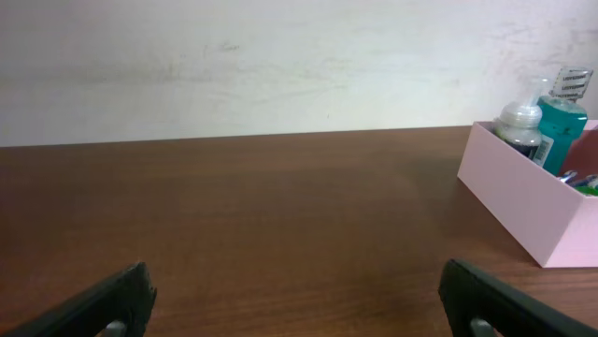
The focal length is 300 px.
For the teal Listerine mouthwash bottle seen at column 563, row 121, what's the left/right correction for the gripper? Answer: 315 millimetres right
From the camera, how far is the teal Listerine mouthwash bottle seen at column 563, row 121? Answer: 358 millimetres
